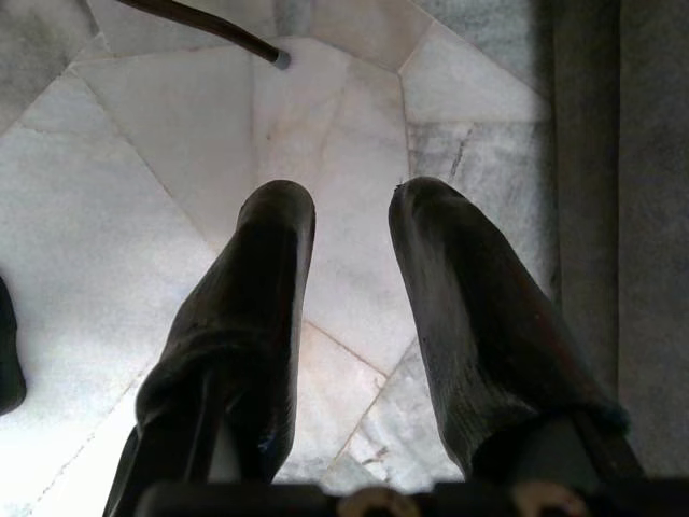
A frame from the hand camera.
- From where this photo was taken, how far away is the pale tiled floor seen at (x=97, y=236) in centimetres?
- Roughly 61.1 cm
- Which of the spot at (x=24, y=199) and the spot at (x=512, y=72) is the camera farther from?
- The spot at (x=512, y=72)
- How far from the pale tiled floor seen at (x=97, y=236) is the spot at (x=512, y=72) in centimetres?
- Roughly 69.3 cm
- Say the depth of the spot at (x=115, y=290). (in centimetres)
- Roughly 61.6 cm
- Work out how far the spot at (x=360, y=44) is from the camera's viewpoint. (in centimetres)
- Roughly 67.3 cm
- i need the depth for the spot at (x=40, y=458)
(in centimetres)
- Roughly 61.8 cm
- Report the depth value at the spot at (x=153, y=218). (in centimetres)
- Roughly 62.4 cm
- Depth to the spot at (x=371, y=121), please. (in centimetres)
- Roughly 67.8 cm
